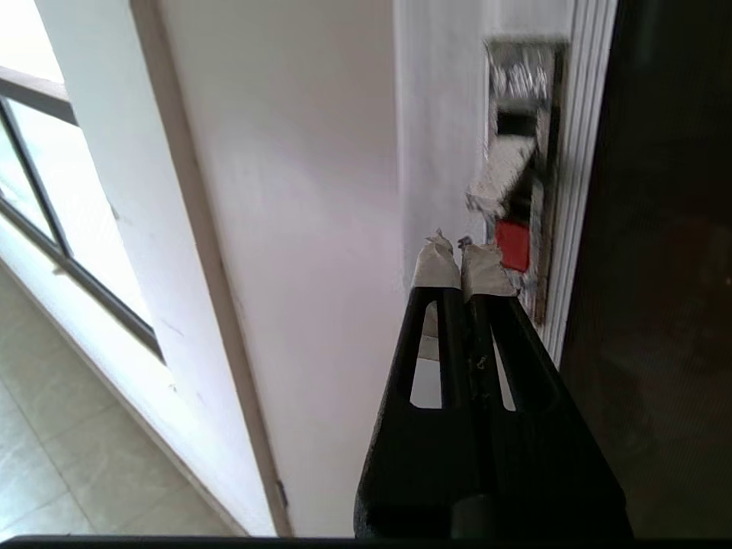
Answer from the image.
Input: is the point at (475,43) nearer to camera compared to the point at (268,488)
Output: Yes
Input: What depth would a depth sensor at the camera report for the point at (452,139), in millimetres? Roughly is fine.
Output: 188
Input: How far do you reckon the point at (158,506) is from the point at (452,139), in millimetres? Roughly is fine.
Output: 1898
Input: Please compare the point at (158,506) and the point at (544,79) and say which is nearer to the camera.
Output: point at (544,79)
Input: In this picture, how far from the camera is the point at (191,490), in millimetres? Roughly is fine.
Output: 1751
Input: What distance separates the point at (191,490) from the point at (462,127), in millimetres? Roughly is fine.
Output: 1869
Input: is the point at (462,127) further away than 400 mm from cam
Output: No
